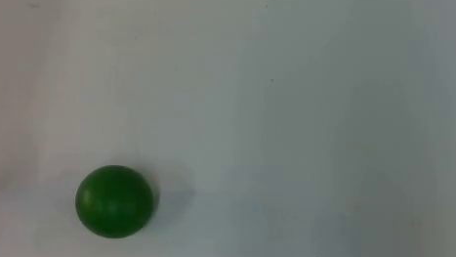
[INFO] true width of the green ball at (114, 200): 4.4 cm
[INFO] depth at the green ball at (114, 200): 34.7 cm
